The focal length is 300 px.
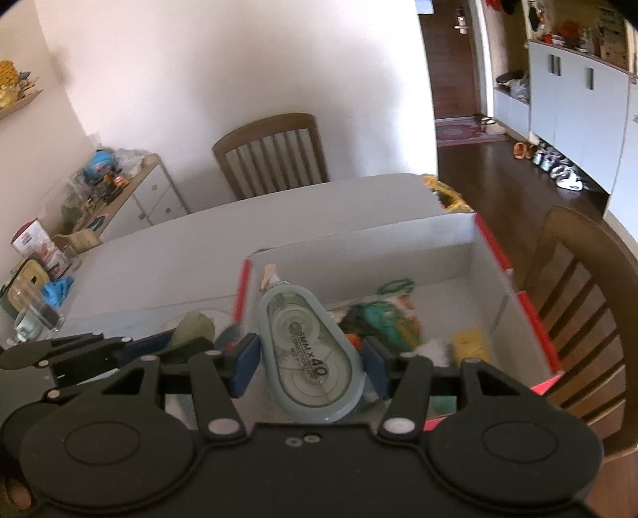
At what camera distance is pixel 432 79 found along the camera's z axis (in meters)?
2.233

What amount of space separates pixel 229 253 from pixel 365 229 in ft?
1.027

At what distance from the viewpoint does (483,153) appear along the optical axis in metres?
2.017

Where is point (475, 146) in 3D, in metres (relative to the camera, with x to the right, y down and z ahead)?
(1.387, -1.073, 2.110)

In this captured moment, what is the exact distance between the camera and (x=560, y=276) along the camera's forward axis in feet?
3.529

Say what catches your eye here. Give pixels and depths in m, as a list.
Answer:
- grey-blue correction tape dispenser [309,350]: 0.139 m
- green tube [195,326]: 0.185 m

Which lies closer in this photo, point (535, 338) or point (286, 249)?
point (535, 338)

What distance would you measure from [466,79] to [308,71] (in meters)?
2.225

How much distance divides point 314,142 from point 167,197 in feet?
2.433

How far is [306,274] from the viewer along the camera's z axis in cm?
37.1

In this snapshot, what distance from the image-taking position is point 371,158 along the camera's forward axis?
1297mm

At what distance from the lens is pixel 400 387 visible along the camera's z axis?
0.248ft

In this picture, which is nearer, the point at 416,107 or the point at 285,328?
the point at 285,328

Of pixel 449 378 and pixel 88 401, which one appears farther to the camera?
pixel 449 378

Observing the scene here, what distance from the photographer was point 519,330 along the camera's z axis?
0.735ft

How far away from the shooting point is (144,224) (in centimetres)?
109.0

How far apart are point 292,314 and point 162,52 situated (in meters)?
1.351

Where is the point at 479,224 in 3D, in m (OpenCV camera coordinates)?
(0.187, -0.053, 0.295)
